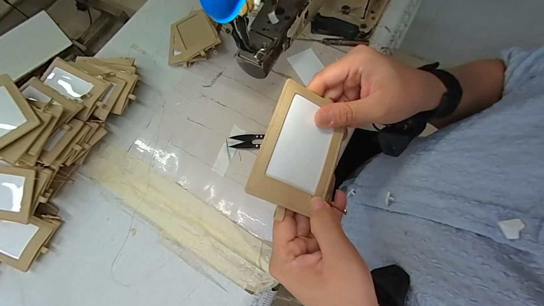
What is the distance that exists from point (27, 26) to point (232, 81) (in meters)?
0.929

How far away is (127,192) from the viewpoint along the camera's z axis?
15.18 inches

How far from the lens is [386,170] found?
325mm

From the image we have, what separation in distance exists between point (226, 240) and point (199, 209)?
64mm

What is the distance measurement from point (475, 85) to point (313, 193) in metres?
0.255

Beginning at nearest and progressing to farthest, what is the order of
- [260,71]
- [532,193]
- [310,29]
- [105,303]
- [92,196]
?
[532,193], [260,71], [105,303], [92,196], [310,29]

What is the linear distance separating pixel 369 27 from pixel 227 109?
31.4cm

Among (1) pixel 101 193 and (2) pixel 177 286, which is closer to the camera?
(2) pixel 177 286

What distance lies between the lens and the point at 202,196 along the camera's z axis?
0.380 m

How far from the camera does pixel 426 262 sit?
21.3 cm

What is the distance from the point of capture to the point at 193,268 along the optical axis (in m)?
0.346

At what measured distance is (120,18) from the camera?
1319mm

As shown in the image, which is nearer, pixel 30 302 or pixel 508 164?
pixel 508 164

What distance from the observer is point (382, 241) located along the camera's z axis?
26.7 centimetres

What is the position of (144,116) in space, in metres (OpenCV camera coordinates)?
(-0.226, -0.065, 0.426)

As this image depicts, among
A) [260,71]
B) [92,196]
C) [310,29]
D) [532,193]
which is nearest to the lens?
[532,193]

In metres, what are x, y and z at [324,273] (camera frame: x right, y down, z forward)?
(0.038, 0.087, 0.171)

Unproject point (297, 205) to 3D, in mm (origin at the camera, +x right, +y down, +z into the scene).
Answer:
(21, 44, 203)

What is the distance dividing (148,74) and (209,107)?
0.143 metres

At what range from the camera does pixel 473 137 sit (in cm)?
23.0

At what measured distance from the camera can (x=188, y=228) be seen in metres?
0.365

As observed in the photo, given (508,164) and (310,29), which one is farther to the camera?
(310,29)

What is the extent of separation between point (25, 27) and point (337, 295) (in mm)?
1249
